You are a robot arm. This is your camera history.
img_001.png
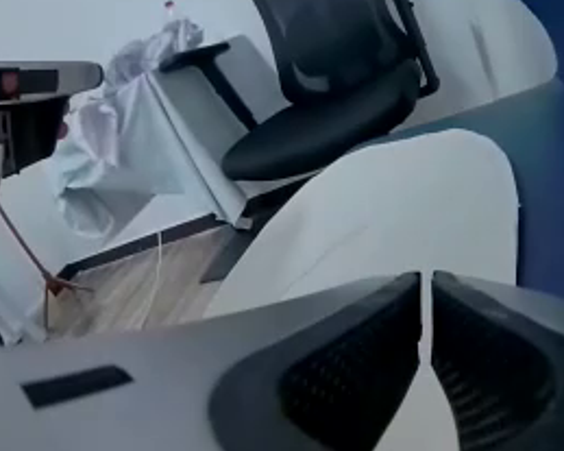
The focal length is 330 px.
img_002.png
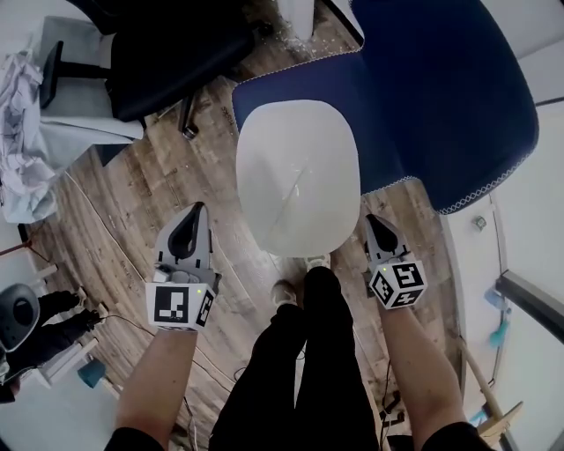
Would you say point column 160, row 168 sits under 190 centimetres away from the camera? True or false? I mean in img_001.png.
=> True
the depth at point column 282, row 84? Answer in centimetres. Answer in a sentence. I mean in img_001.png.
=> It's 108.6 centimetres away.
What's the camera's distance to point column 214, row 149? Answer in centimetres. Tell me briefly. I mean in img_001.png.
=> 86.1 centimetres from the camera.
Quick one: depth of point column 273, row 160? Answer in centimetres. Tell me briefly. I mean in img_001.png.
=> Approximately 72.5 centimetres.
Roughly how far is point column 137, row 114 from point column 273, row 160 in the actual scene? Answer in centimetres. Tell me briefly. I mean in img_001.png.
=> Estimated: 37.7 centimetres.
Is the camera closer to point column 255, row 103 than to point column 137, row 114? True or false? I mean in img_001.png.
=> False
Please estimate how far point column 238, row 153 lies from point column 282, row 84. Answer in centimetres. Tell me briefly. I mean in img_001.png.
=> Close to 42.4 centimetres.
